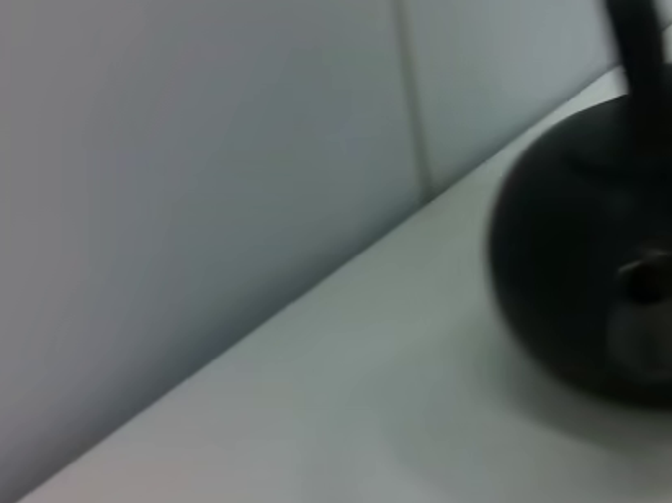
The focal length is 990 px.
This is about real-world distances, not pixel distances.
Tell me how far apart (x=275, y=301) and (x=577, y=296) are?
0.584ft

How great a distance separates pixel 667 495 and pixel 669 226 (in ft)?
0.27

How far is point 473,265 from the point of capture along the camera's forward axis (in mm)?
449

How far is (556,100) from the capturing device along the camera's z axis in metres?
0.60

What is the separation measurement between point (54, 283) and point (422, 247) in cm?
17.6

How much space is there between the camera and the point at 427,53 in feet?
1.63

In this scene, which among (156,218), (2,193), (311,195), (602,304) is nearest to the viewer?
(602,304)

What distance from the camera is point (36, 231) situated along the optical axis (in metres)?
0.37

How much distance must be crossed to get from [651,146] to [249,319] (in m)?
0.21

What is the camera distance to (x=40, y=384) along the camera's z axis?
383 millimetres

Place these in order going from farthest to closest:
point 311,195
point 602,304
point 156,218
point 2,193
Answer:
point 311,195, point 156,218, point 2,193, point 602,304

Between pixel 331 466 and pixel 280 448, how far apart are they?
2.5 cm

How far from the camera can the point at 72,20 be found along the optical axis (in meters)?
0.36

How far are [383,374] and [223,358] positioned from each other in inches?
2.98

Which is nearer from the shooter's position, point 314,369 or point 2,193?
point 2,193

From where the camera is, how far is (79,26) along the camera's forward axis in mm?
360

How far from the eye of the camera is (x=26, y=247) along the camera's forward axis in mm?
366

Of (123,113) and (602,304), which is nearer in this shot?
(602,304)

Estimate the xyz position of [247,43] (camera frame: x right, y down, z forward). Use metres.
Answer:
(-0.036, -0.087, 0.414)

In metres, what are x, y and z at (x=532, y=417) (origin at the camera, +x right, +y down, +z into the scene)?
(0.068, 0.058, 0.346)

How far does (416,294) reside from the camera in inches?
17.21

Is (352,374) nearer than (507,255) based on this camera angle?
No

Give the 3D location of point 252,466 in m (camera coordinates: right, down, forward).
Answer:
(-0.029, 0.076, 0.358)
